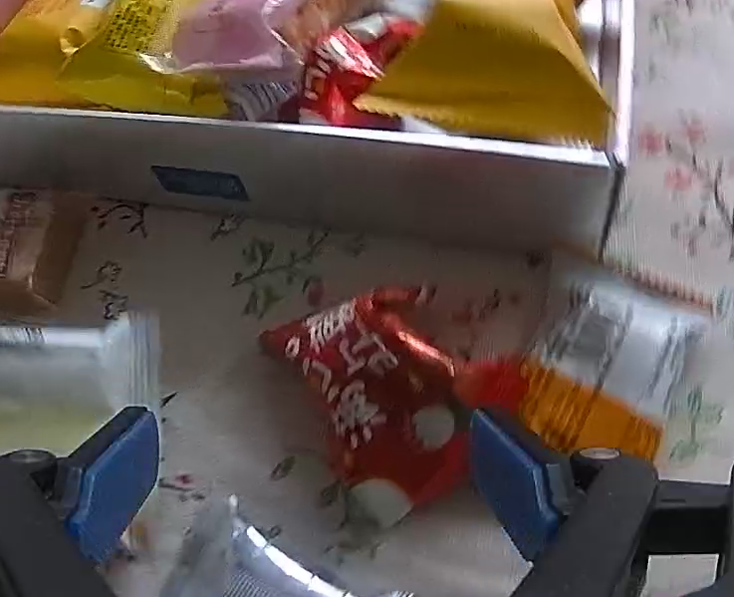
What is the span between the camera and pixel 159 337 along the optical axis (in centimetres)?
22.4

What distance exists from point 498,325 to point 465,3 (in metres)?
0.095

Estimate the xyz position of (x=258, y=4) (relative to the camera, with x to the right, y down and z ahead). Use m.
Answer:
(-0.031, -0.086, 0.205)

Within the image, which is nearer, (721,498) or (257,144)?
(721,498)

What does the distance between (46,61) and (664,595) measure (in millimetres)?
264

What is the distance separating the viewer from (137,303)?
0.772 feet

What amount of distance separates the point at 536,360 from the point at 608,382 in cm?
2.0

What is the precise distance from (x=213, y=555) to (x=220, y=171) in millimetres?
112

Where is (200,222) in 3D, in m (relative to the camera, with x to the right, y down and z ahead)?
(-0.056, -0.026, 0.247)

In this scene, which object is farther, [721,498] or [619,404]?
[619,404]

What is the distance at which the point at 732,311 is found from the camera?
207 millimetres

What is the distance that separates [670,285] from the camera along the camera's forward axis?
212mm

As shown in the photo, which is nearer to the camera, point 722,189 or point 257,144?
point 257,144

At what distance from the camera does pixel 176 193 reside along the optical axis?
23.7 cm

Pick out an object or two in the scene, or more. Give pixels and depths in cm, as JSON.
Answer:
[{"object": "brown packet", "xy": [16, 254], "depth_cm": 22.7}, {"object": "red candy packet", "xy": [377, 398], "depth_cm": 17.5}, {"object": "silver wrapper", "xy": [270, 578], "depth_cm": 17.5}, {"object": "white box", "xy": [418, 184], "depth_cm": 20.5}, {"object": "orange-and-white packet", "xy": [607, 368], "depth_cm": 18.8}]

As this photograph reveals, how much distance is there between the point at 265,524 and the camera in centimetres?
19.0

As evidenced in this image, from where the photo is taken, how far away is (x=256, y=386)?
211 millimetres

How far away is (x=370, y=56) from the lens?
225mm
